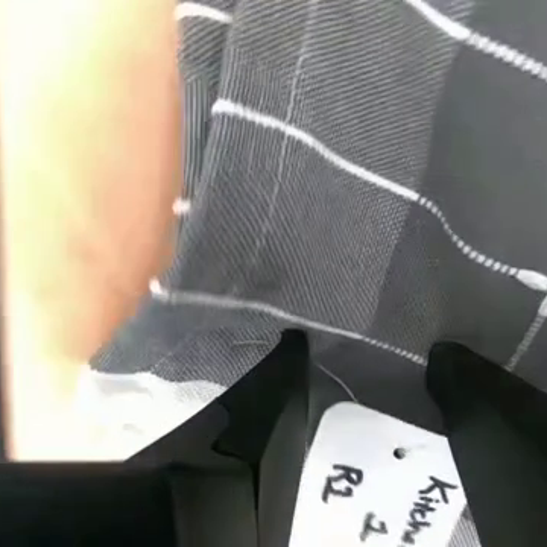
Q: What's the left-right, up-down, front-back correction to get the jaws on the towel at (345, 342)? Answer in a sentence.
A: The fingertips will meet the towel at (345, 342) after a gripper-frame move of 0.8 cm left, 0.6 cm up and 0.4 cm back.
